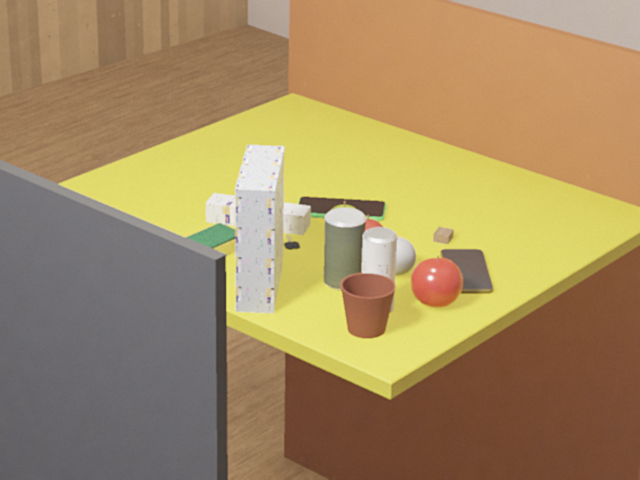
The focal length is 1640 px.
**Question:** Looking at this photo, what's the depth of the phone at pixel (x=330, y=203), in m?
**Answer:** 2.95 m.

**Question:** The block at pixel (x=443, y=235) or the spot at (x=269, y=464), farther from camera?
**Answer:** The spot at (x=269, y=464).

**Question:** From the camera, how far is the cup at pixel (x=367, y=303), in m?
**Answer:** 2.48 m.

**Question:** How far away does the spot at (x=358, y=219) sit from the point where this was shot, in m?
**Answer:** 2.62 m.

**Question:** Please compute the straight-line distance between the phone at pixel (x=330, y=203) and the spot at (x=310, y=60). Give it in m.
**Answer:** 0.55 m.

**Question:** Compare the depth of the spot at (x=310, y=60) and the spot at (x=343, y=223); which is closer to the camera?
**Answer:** The spot at (x=343, y=223).

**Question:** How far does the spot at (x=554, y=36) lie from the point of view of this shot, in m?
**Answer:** 2.98 m.

